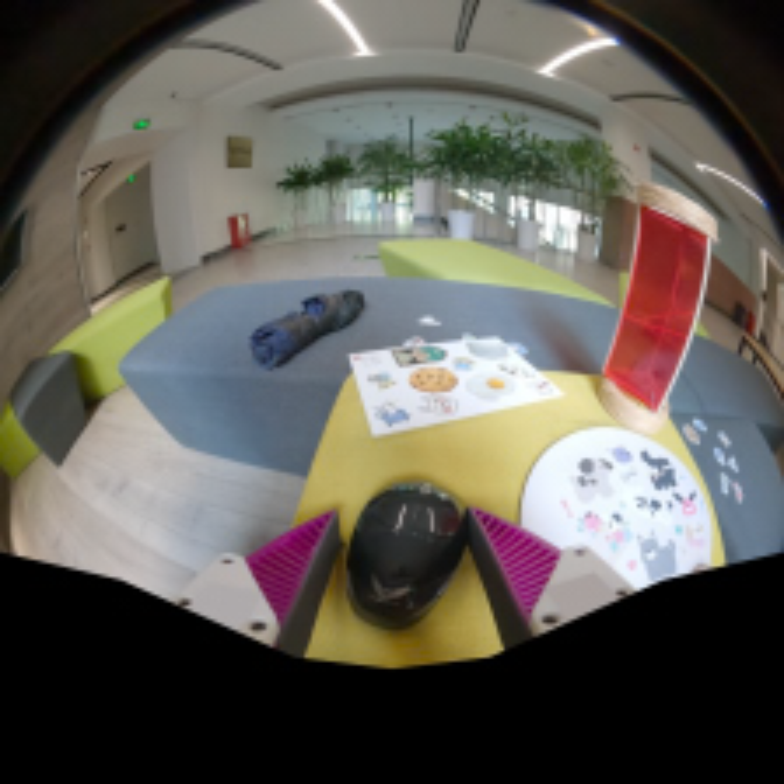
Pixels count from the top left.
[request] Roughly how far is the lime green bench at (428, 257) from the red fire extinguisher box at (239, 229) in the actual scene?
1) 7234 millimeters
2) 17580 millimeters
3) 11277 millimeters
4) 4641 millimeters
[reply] 4
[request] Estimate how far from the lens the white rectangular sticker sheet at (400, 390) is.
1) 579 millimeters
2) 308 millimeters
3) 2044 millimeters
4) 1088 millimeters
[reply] 2
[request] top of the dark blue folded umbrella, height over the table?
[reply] 15 millimeters
